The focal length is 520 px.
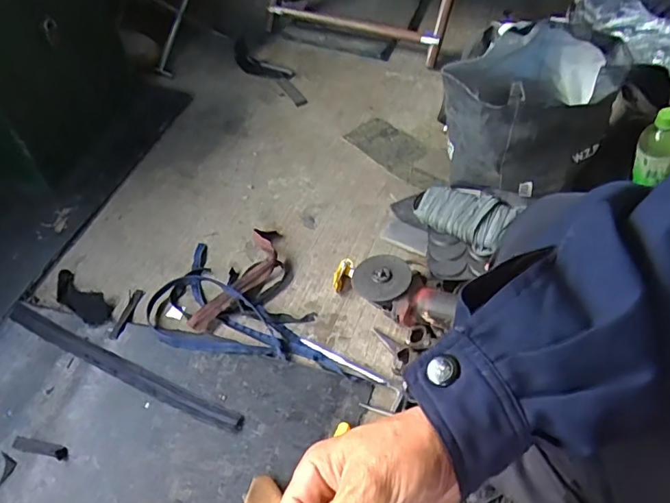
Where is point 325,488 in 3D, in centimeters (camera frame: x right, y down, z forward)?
(-0.5, 13.4, 29.5)

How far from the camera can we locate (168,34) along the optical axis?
1060 mm

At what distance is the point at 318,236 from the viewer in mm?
917

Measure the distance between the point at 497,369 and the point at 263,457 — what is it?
1.645ft

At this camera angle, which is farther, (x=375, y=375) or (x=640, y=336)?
(x=375, y=375)

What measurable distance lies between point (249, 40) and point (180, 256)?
1.517 ft

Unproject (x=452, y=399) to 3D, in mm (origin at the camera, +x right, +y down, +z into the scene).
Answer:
(68, 86, 303)

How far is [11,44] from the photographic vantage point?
31.29 inches

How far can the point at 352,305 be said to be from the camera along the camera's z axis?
854 millimetres

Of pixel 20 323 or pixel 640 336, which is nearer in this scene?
pixel 640 336

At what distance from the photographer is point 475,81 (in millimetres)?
692

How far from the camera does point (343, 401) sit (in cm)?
76.3

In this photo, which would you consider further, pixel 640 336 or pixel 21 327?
pixel 21 327

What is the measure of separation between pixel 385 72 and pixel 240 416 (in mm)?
618

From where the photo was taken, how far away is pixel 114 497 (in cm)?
67.8

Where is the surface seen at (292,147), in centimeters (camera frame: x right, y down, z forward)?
(-8.1, -19.5, 98.8)

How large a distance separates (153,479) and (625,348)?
0.626 metres

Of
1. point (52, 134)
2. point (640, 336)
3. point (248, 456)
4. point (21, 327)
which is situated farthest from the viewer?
point (52, 134)

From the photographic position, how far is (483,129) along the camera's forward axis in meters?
0.696

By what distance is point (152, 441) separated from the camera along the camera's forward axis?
2.380ft

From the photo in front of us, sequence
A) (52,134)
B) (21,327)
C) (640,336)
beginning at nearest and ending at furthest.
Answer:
(640,336)
(21,327)
(52,134)

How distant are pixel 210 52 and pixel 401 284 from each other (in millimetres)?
636

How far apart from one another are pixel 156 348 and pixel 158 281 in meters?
0.124
